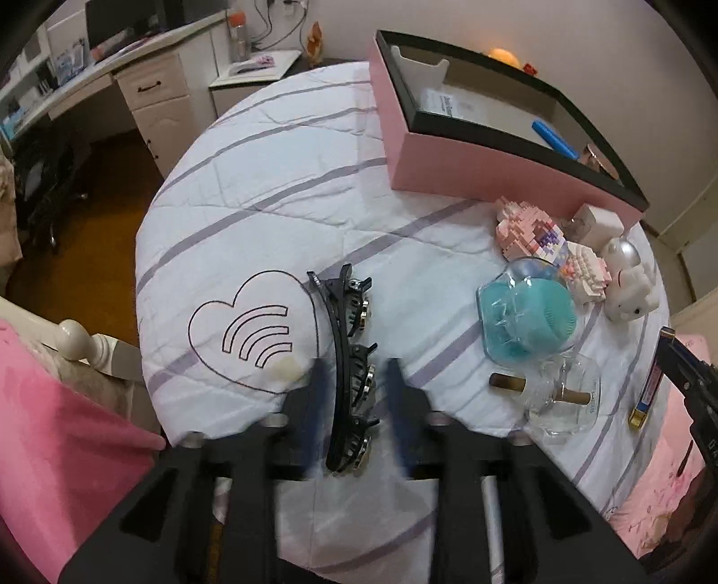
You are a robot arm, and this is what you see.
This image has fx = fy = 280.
Give me the direct distance from the spot at (579, 194) to the spot at (352, 189). Answer in meters. Answer in JSON. Answer: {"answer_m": 0.183}
Kindly provide the distance between the spot at (122, 213) and the spot at (579, 225). Answer in meters. Answer in JSON. Answer: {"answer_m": 1.604}
Compare the spot at (122, 213) with the spot at (579, 194): which one is closer to the camera? Answer in JSON. Answer: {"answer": "spot at (579, 194)"}
Hey, which is nearer the camera, the spot at (148, 190) or the spot at (347, 186)? Answer in JSON. Answer: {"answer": "spot at (347, 186)"}
Check: the spot at (579, 225) nearer than 0.08 m to camera? Answer in JSON. Answer: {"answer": false}
What's the camera's distance to the spot at (216, 261) in meters? Answer in JSON. Answer: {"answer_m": 0.135}
Tell me the distance from the viewpoint to the spot at (352, 189). Answer in meters. Answer in JSON. Answer: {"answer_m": 0.164}
